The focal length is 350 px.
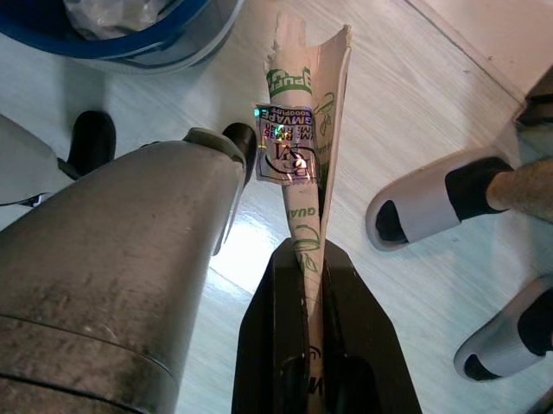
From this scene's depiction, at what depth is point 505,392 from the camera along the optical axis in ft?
2.255

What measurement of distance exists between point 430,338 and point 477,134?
38.5 cm

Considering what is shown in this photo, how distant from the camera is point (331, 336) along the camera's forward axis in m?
0.067

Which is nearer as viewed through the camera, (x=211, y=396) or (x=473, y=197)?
(x=473, y=197)

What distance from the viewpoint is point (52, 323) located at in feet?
0.277

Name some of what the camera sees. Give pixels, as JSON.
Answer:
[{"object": "blue bucket", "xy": [130, 44]}]

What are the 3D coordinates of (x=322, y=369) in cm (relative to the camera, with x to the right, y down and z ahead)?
(0.9, 3.4, 6.9)

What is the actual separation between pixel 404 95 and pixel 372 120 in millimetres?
66

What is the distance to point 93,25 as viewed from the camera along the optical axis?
1.468 ft

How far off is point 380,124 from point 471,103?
6.23 inches

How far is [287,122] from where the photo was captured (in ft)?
0.309

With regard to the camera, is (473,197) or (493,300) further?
(493,300)

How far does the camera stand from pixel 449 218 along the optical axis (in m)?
0.556

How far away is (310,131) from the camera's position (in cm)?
9.5

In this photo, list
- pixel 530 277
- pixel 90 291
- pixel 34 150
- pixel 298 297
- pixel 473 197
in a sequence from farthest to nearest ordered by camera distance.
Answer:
1. pixel 530 277
2. pixel 473 197
3. pixel 34 150
4. pixel 90 291
5. pixel 298 297

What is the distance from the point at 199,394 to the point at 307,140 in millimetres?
709

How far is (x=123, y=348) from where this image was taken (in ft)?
0.282

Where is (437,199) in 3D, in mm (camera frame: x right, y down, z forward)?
(254, -3, 549)
